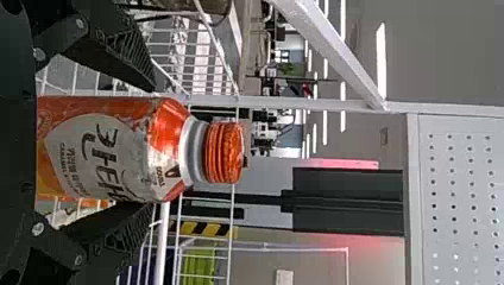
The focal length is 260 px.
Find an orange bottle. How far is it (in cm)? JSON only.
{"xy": [126, 150], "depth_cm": 13.2}
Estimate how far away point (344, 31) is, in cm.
584.7
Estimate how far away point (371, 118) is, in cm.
422.2
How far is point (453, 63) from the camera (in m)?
2.516
